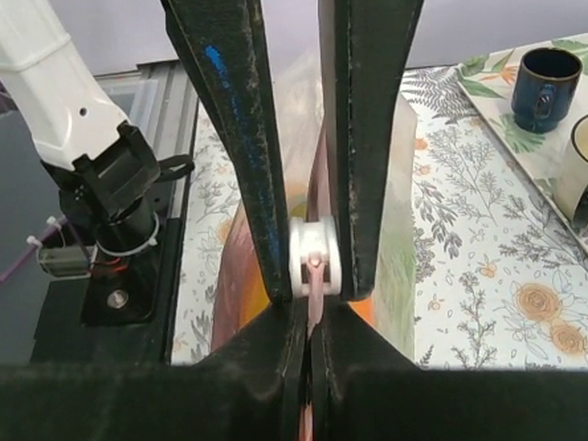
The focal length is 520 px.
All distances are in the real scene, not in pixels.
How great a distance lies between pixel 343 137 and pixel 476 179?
1.701 feet

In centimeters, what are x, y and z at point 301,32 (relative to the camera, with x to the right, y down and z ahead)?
(1.1, -26.9, 73.8)

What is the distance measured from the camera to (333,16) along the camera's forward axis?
0.081 metres

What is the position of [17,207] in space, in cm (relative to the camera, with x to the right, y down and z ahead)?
(-31.9, -1.5, 61.1)

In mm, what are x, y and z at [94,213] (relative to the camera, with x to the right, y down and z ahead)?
(-173, -6, 460)

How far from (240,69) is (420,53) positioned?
2.434 feet

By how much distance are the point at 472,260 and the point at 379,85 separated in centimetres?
45.2

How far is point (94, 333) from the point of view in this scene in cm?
49.3

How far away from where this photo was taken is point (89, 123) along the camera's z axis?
41.6 cm

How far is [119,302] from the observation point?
50.4cm

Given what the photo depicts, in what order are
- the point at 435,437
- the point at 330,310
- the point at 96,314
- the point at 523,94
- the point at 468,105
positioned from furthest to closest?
the point at 468,105 > the point at 523,94 > the point at 96,314 > the point at 330,310 > the point at 435,437

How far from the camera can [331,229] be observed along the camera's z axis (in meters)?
0.099

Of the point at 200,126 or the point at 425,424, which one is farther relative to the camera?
the point at 200,126

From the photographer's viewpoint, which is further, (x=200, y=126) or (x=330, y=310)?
(x=200, y=126)

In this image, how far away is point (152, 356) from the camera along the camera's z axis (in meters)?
0.473

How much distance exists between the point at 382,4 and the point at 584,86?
27.01 inches

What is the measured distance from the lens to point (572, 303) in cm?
46.2

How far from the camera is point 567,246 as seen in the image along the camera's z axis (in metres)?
0.500

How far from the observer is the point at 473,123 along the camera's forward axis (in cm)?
62.8

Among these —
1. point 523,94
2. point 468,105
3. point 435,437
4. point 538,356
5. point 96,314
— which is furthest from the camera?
point 468,105

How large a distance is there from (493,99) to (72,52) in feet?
1.608

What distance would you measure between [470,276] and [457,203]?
0.093 meters

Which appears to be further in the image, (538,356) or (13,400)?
(538,356)
